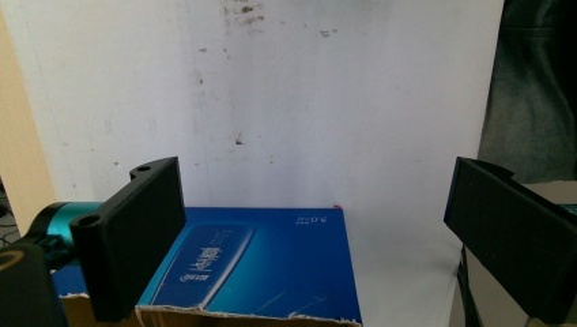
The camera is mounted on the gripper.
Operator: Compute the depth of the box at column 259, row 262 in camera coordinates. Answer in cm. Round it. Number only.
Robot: 25
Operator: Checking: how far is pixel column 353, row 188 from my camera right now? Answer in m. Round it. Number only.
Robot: 0.34
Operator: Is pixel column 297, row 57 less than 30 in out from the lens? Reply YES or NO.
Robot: YES.
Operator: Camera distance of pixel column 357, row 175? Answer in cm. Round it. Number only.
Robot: 34
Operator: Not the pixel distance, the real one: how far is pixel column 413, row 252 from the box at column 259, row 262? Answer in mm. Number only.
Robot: 211
